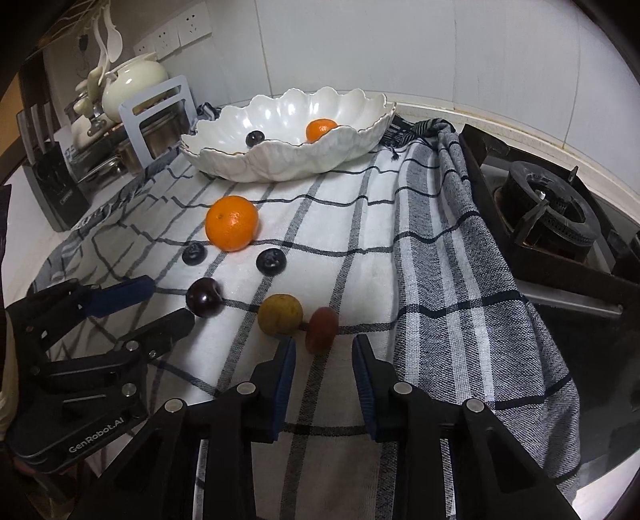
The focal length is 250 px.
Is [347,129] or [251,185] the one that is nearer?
[347,129]

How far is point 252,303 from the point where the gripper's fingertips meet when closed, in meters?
0.07

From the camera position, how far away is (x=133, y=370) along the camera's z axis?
3.22 inches

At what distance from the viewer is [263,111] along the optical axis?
13.53 inches

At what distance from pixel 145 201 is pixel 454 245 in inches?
15.39

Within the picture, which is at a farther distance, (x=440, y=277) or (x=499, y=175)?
(x=499, y=175)

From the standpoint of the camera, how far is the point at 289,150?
0.610 ft

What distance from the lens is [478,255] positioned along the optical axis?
5.20 inches

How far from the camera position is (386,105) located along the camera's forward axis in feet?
0.85

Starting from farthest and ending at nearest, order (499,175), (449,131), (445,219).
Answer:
1. (449,131)
2. (499,175)
3. (445,219)

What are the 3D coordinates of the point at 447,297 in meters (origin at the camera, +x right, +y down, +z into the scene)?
(0.078, 0.014, 0.142)

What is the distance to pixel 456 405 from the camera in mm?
67

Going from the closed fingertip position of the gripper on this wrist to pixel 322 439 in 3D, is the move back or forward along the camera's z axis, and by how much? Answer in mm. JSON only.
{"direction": "back", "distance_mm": 21}

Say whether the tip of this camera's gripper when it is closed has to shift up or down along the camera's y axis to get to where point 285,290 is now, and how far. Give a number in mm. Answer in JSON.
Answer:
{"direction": "up", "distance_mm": 26}

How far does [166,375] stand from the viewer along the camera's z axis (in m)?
0.14

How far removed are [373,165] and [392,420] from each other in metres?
0.26

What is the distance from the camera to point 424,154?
10.30 inches

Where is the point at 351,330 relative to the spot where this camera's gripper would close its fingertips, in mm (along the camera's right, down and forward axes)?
(16, -3, 17)

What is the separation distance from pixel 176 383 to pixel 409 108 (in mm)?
472

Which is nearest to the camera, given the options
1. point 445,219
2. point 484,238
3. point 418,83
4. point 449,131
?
point 484,238

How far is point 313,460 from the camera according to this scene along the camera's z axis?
0.10 meters

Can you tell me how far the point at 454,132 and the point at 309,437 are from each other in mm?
379

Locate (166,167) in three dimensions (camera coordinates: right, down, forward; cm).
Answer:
(-28.4, -19.4, 34.8)

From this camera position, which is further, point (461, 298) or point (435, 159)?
point (435, 159)

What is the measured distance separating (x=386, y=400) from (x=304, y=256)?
0.433 ft

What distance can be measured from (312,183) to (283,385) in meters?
0.21

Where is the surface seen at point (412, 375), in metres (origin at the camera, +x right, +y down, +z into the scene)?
(0.044, 0.050, 0.111)
